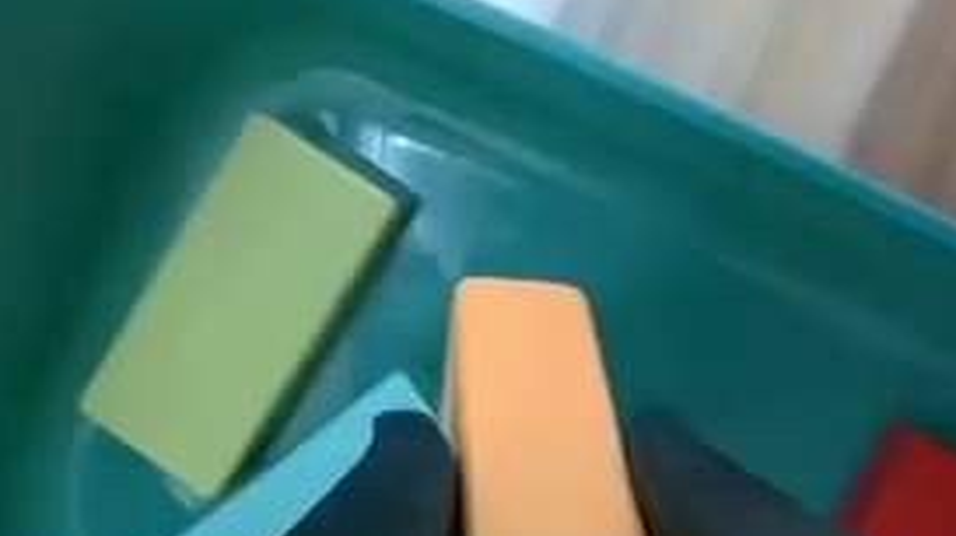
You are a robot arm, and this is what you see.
> Which direction, right or left, must x grow across the image so that the red block at column 943, row 513 gets a larger x than the green block at column 288, row 225?
(1) left
(2) right
2
> In top-left-origin pixel coordinates, would checking whether the y of the green block at column 288, row 225 is below the y of the red block at column 943, row 513 numerically return true?
(1) yes
(2) no
1
> A graduated filter darkens the photo progressively toward its bottom edge. Which of the green block at column 288, row 225 or the red block at column 943, row 513 gets darkened more?
(1) the red block
(2) the green block
1
> Which side of the green block at column 288, row 225, right or left in the image, would need padding to protect it from a sideways knock against the red block at column 943, row 513?
(1) left
(2) right
2
